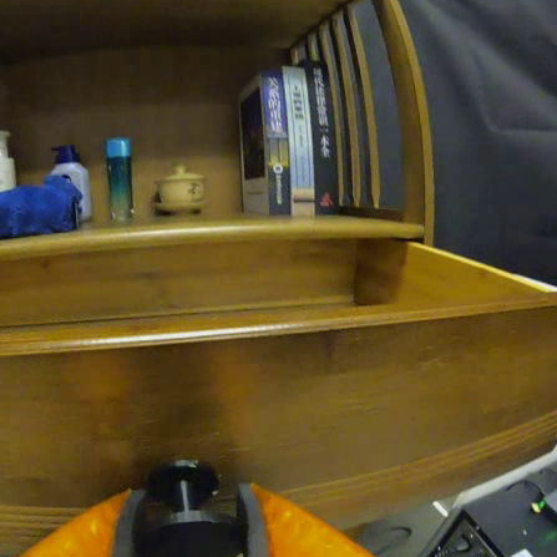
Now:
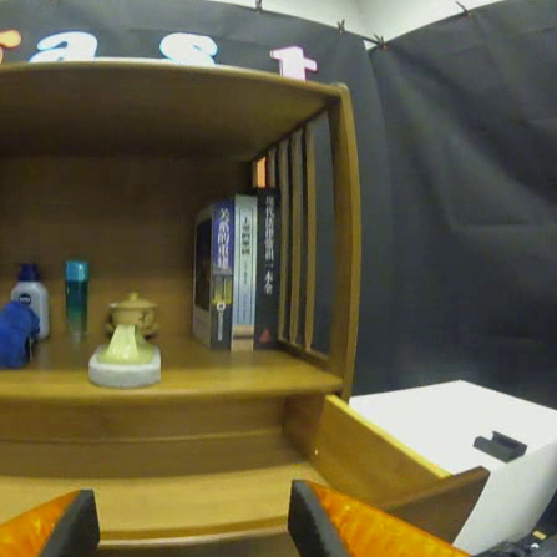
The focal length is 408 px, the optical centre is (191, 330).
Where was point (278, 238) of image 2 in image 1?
[331, 107]
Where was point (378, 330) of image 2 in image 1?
hidden
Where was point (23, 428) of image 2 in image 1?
[71, 306]
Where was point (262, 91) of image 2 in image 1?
out of view
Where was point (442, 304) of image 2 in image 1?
[488, 206]
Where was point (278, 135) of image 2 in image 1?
[317, 18]
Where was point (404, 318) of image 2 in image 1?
[450, 220]
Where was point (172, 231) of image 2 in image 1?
[214, 114]
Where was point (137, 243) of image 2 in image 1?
[179, 126]
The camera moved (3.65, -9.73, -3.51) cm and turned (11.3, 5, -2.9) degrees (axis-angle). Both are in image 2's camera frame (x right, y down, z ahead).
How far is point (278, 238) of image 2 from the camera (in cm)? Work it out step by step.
In image 1: (331, 107)
Lens distortion: too large to triangulate
Depth ≈ 59.4 cm
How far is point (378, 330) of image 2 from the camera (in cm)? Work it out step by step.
In image 1: hidden, so can't triangulate
Depth ≈ 129.9 cm
